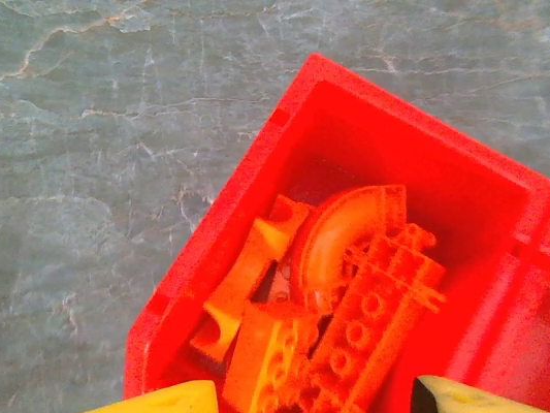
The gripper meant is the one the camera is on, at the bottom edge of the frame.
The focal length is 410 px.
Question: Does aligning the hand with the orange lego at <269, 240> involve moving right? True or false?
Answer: false

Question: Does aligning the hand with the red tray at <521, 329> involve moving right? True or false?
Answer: true

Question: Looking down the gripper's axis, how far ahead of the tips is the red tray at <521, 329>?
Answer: 5.9cm

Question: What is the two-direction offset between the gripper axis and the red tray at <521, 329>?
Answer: right 8.2cm; down 2.4cm

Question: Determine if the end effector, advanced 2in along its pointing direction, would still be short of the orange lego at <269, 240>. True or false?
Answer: true

